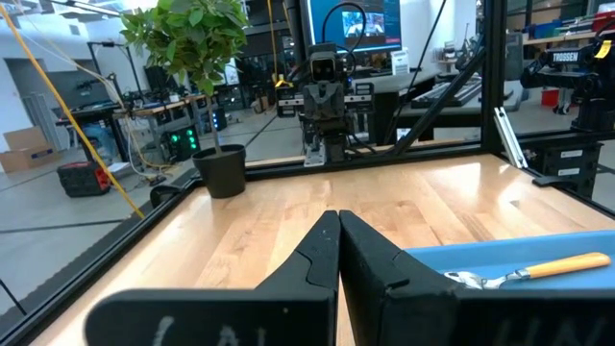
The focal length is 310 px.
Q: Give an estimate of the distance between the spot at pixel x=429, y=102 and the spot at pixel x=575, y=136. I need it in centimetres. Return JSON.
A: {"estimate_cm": 39.3}
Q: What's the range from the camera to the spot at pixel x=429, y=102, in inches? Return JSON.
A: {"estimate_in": 38.9}
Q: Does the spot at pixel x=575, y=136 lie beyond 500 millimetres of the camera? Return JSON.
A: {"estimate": true}
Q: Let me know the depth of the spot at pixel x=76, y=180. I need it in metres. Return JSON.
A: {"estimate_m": 3.724}
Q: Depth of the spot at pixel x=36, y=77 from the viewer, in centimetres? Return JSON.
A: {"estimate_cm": 501.9}
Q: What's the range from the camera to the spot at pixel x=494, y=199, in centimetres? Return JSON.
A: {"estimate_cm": 51.3}
